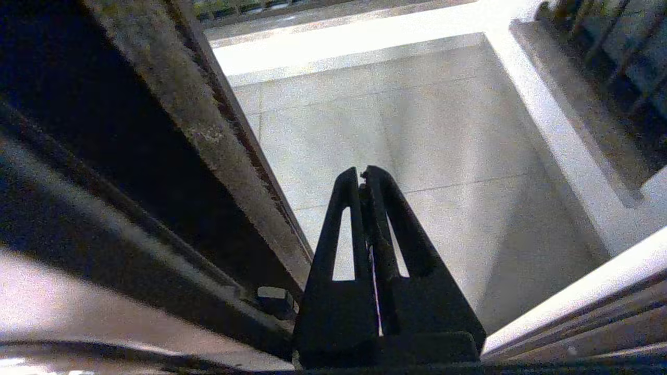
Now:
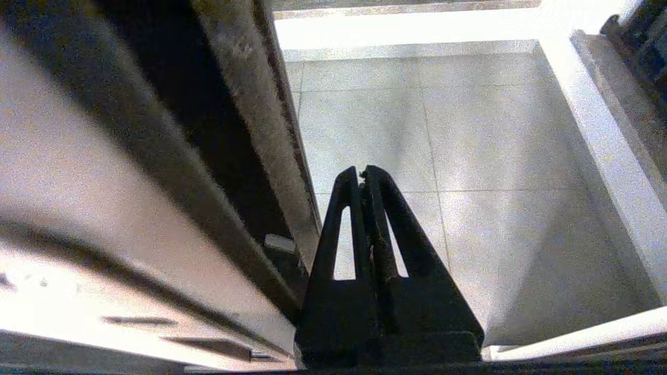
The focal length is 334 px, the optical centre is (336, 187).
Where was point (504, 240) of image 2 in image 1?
[469, 233]
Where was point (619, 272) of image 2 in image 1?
[583, 249]
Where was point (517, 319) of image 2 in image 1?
[489, 309]
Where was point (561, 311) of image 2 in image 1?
[532, 296]
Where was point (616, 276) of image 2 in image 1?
[580, 254]
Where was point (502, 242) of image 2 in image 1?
[467, 235]
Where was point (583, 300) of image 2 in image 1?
[551, 282]
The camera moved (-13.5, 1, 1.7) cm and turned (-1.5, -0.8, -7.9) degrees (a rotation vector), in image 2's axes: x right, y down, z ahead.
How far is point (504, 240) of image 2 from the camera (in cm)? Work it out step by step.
Match in image 1: (469, 233)
Lens distortion: small
Corrected for the turn = (469, 233) rotated by (1.5, 0.8, 7.9) degrees = (467, 243)
Parallax in x = 467 - 504 = -37 px
Pixels from centre = 467 - 336 = 131 px
Depth = (focal length * move right - pixels from centre * move ahead) / parallax = (334 * (-13.5) - 131 * 1.7) / (-37) = (-4509 - 222.7) / (-37) = -4731.7 / (-37) = 127.9 cm
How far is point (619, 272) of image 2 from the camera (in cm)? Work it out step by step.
Match in image 1: (583, 249)
Lens distortion: small
Corrected for the turn = (583, 249) rotated by (1.5, 0.8, 7.9) degrees = (578, 274)
Parallax in x = 578 - 619 = -41 px
Pixels from centre = 578 - 336 = 242 px
Depth = (focal length * move right - pixels from centre * move ahead) / parallax = (334 * (-13.5) - 242 * 1.7) / (-41) = (-4509 - 411.4) / (-41) = -4920.4 / (-41) = 120.0 cm
